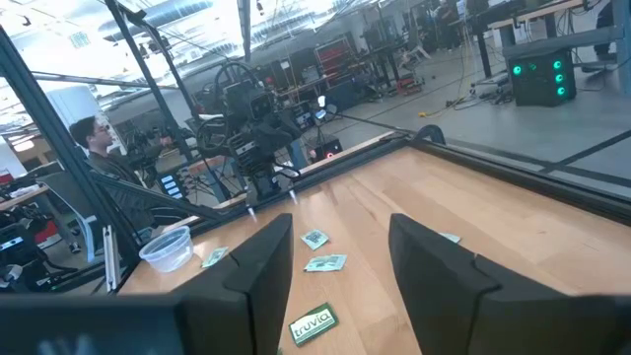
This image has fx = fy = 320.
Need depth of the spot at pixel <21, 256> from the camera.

75.6 cm

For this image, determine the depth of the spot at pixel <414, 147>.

77.1 cm

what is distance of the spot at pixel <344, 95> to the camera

449.7 cm

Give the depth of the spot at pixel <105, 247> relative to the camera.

72.6 cm

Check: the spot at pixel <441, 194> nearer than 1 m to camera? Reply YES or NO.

YES

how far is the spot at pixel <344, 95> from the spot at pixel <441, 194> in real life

415.8 cm

